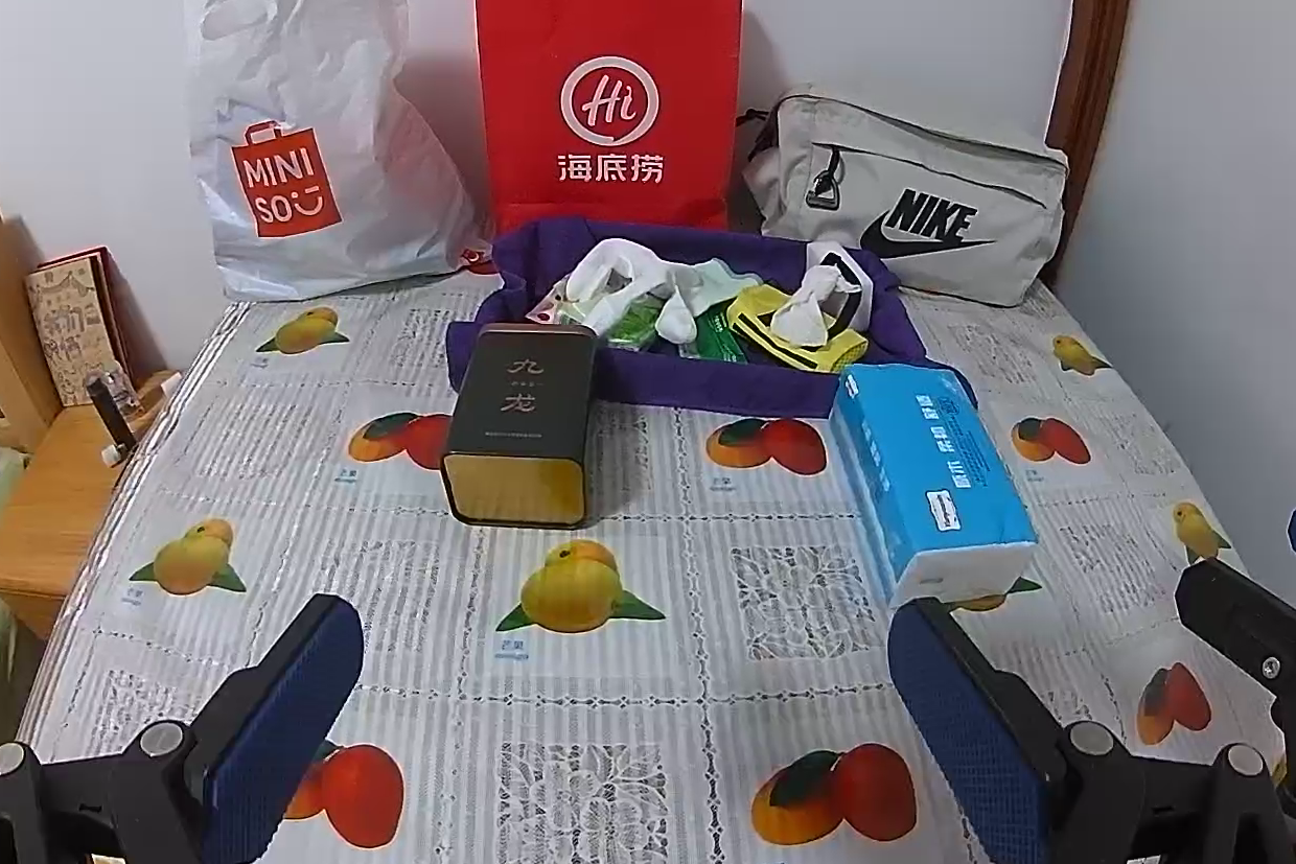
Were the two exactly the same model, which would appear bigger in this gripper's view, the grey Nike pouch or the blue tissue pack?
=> the blue tissue pack
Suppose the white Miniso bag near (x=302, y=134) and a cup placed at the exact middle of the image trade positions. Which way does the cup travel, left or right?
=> left
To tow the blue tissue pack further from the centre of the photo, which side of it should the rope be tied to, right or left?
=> right
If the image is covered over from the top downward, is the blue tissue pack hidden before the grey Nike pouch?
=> no
